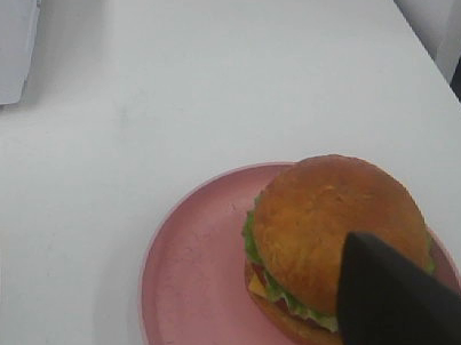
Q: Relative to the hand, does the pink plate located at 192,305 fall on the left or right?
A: Right
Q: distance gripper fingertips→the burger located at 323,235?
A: 21.6 centimetres
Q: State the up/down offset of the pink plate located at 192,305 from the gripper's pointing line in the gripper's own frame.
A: 19.0 centimetres down
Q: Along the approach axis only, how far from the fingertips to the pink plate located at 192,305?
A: 22.3 centimetres
